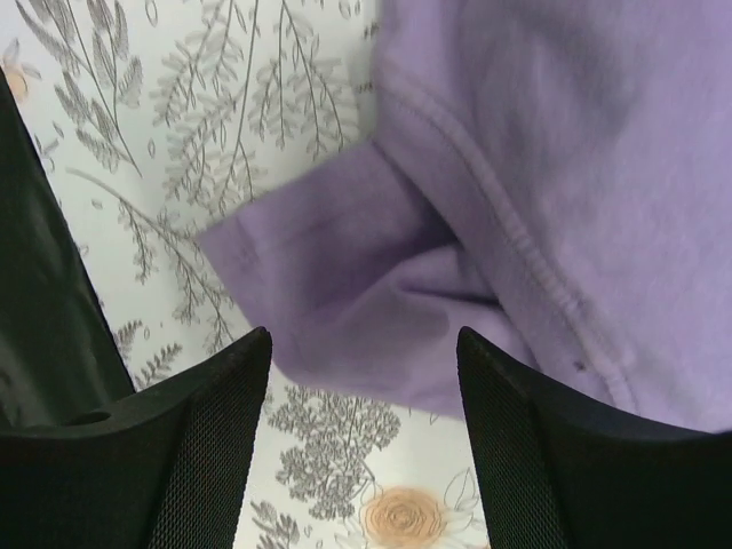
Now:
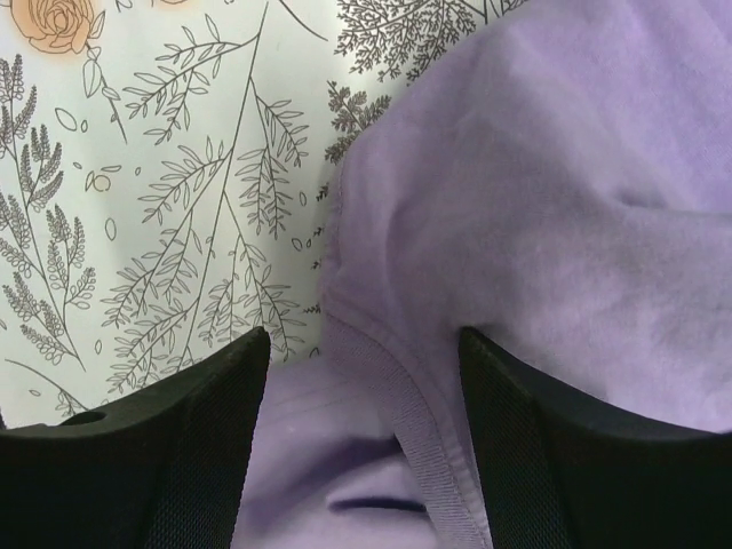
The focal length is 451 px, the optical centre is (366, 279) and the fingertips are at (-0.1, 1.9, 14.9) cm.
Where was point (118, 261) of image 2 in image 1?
[162, 48]
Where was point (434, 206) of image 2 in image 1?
out of view
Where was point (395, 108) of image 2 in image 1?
out of view
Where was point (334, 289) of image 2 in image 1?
[388, 61]
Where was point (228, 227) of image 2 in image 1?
out of view
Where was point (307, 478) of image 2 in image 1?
[374, 261]
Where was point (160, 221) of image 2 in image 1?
[201, 0]
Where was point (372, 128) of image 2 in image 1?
out of view
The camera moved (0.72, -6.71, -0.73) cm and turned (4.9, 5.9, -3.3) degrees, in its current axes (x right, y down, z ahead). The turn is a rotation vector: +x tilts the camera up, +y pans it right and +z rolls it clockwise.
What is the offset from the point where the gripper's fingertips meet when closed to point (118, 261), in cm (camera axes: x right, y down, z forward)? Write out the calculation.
Match in image 1: (162, 48)
Lens distortion: small
Corrected for the turn = (162, 48) rotated by (-4.9, -5.9, 3.3) degrees = (126, 72)
Parallax in y = 72 − 261 = -189 px
Pixels from centre = 72 − 279 = -207 px
Depth = (focal length × move down − pixels from centre × move ahead) ÷ parallax = (451 × (-6.71) − (-207) × (-0.73)) ÷ (-189) = (-3026.21 − 151.11) ÷ (-189) = -3177.32 ÷ (-189) = 16.8 cm
Right of the camera = (x − centre x) × depth ÷ focal length = (118 − 366) × 16.8 ÷ 451 = -9.2 cm
Down from the camera = (y − centre y) × depth ÷ focal length = (261 − 279) × 16.8 ÷ 451 = -0.7 cm
From the fingertips = (right, down, depth) − fingertips = (-9.2, -0.7, 16.8) − (-0.1, 1.9, 14.9) = (-9.1, -2.6, 1.9) cm
Between the fingers? no
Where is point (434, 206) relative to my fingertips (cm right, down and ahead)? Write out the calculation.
Match in image 1: out of view, so can't triangulate
Depth ≈ 13.8 cm
Right of the camera = (x − centre x) × depth ÷ focal length = (434 − 366) × 13.8 ÷ 451 = 2.1 cm
Down from the camera = (y − centre y) × depth ÷ focal length = (206 − 279) × 13.8 ÷ 451 = -2.2 cm
From the fingertips = (right, down, depth) − fingertips = (2.1, -2.2, 13.8) − (-0.1, 1.9, 14.9) = (2.2, -4.1, -1.1) cm
Between the fingers? no
